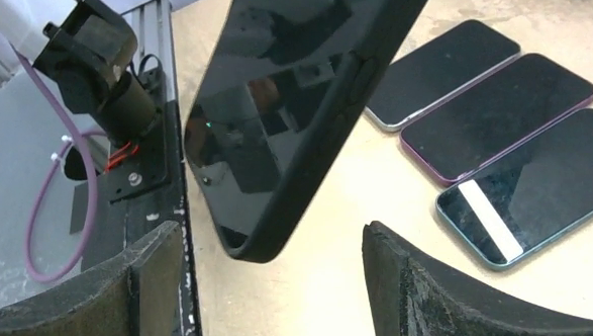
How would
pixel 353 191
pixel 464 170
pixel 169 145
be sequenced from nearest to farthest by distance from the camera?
pixel 464 170 → pixel 353 191 → pixel 169 145

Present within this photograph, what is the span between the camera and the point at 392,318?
4.28 inches

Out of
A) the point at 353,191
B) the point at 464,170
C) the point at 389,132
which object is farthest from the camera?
the point at 389,132

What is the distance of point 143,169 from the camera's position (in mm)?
453

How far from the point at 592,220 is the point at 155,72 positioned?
0.481 m

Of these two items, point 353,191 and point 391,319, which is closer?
point 391,319

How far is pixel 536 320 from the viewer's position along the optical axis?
68 millimetres

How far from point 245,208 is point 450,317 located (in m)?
0.064

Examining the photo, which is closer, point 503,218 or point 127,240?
point 503,218

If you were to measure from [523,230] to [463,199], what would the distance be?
4.5cm

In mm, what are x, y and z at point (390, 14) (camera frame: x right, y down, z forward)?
(19, -32, 94)

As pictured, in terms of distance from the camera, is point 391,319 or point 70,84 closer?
point 391,319

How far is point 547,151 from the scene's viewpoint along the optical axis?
33.3cm

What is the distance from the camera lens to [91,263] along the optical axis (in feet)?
1.312

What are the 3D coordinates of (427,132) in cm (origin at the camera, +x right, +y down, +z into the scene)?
(11.0, -3.0, 37.5)

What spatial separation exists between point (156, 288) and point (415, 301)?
0.064 m

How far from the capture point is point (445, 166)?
35.0 centimetres

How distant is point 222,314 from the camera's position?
0.339m

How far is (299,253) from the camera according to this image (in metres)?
0.351

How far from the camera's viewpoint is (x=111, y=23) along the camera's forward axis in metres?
0.405

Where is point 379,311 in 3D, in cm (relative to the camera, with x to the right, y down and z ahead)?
(2.3, 4.0, 12.1)

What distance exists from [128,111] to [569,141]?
39.7 cm
